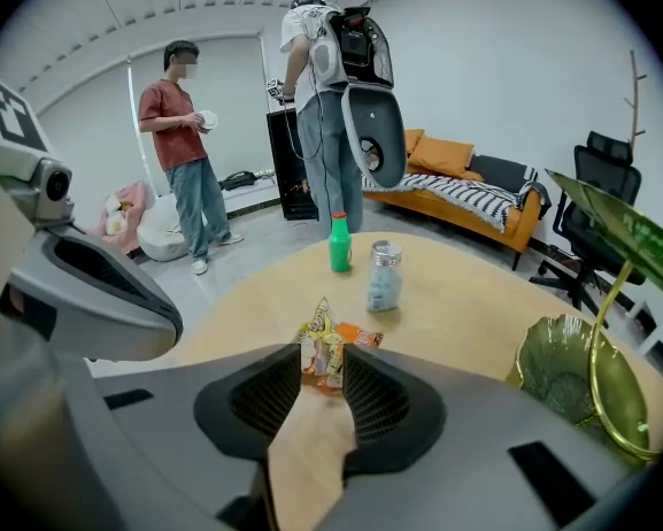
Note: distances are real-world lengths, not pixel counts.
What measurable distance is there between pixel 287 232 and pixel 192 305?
3.286ft

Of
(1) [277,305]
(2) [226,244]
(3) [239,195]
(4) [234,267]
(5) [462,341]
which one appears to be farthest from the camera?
(3) [239,195]

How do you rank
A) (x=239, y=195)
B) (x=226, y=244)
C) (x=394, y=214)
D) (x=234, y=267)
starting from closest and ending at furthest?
1. (x=234, y=267)
2. (x=226, y=244)
3. (x=394, y=214)
4. (x=239, y=195)

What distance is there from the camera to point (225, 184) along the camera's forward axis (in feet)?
6.26

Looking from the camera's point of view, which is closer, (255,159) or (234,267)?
(234,267)

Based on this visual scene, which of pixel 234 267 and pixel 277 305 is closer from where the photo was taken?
pixel 277 305

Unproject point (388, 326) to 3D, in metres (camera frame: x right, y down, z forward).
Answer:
(0.067, 0.071, 0.194)

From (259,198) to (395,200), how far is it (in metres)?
1.82

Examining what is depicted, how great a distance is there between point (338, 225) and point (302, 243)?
3.825 feet

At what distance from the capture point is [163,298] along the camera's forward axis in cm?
7.2

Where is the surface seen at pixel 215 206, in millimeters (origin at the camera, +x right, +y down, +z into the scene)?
(-1007, -518, 1291)

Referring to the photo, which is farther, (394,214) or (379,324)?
(394,214)

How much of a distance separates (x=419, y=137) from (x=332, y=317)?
207.5 cm

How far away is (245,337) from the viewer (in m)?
0.19

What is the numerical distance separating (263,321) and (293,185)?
1.78 m

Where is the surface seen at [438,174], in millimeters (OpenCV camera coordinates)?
(988, -823, 1365)

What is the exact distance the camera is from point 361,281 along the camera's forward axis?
26.2 cm

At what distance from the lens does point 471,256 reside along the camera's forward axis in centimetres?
29.0

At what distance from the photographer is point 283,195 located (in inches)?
66.61

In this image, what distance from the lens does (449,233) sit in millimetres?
1331

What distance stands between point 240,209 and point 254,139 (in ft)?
3.47

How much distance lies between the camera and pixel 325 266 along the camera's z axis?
30.0cm

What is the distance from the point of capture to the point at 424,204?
4.094ft
